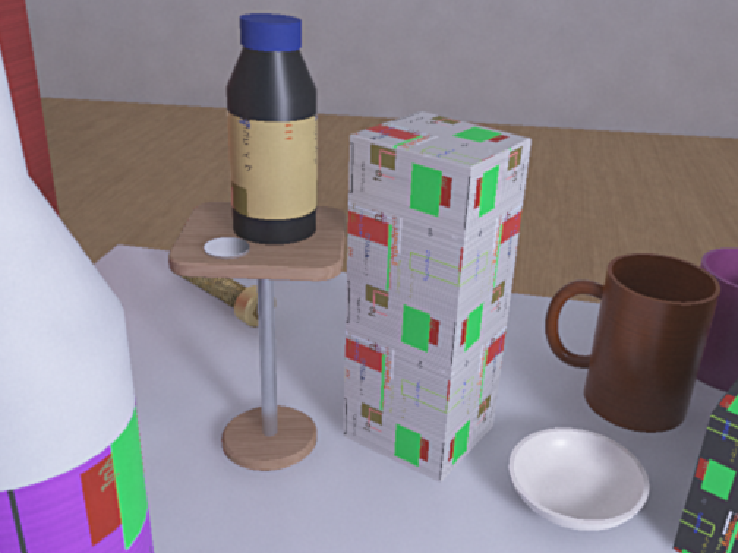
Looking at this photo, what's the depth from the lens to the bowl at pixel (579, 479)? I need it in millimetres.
472 mm.

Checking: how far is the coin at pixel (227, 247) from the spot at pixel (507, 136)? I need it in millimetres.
164 mm.

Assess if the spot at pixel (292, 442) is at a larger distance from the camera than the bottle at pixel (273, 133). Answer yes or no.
Yes.

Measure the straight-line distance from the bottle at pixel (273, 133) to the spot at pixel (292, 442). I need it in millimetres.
201 mm.

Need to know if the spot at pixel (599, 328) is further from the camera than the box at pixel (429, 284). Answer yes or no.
Yes.

